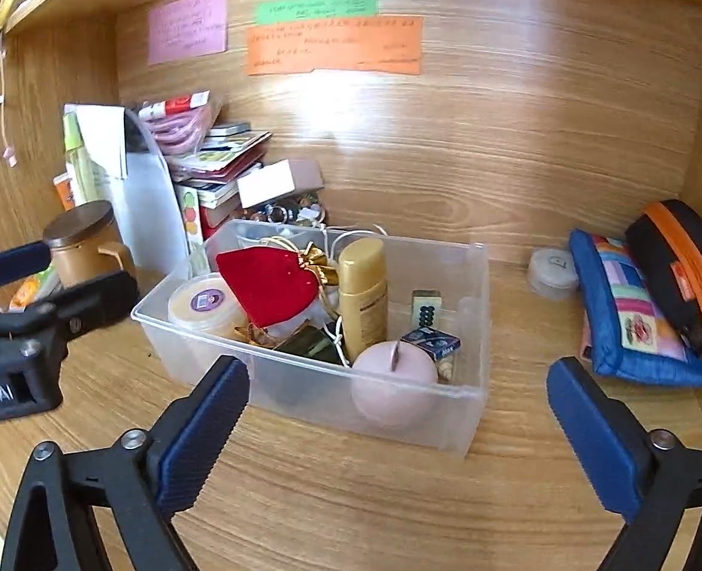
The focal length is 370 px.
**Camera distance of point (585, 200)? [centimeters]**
That's 33.8 centimeters.

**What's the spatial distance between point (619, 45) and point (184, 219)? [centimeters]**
Roughly 49.4 centimeters.

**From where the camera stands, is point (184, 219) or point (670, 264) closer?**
Point (670, 264), it seems.

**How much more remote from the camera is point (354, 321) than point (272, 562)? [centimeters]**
About 8.8 centimeters further away.

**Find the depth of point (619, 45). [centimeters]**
Close to 23.1 centimeters.

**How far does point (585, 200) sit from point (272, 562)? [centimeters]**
They're about 43.2 centimeters apart.

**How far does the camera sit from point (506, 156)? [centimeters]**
Around 34.6 centimeters.

